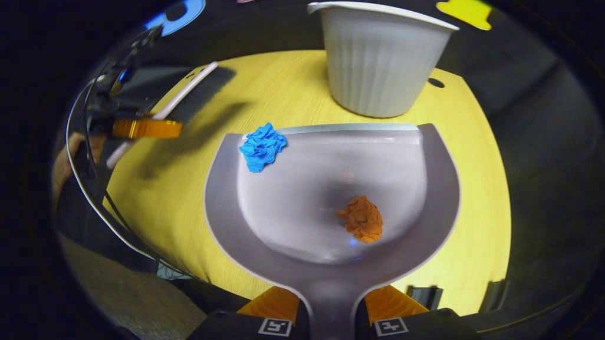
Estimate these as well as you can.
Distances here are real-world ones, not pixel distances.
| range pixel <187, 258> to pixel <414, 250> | 28.6 cm |
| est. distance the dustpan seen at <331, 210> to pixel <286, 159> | 7.2 cm |
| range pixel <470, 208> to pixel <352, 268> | 19.0 cm |
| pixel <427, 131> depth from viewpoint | 14.7 cm |
